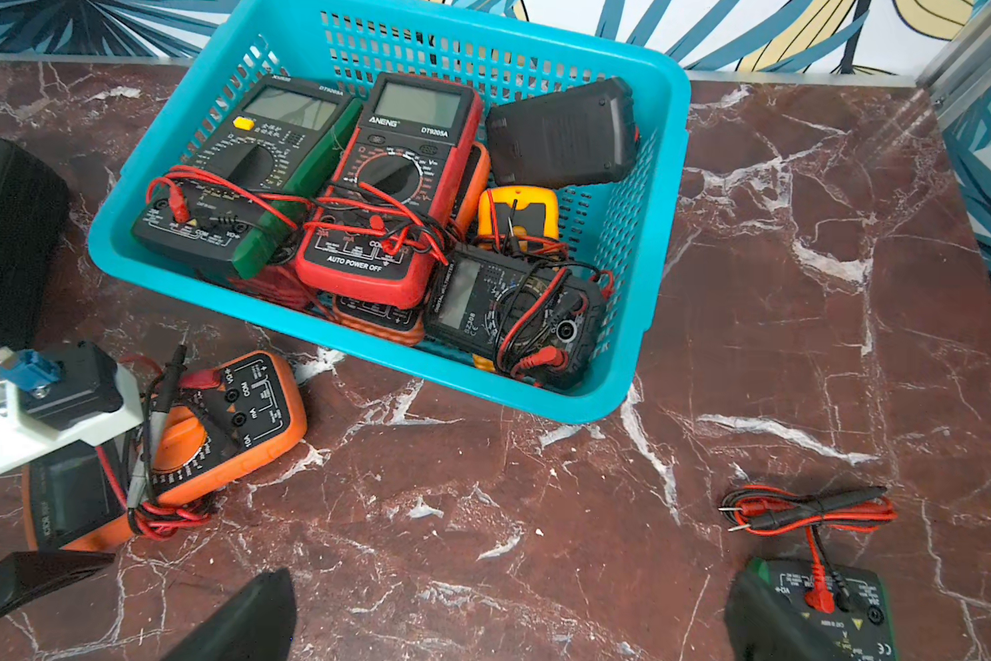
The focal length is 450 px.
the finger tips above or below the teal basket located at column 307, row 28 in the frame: below
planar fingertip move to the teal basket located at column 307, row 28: 17.0 centimetres left, then 13.7 centimetres up
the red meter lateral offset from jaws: 7.6 centimetres left
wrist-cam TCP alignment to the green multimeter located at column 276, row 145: 16.4 centimetres left, then 6.0 centimetres up
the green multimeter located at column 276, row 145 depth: 32.0 centimetres
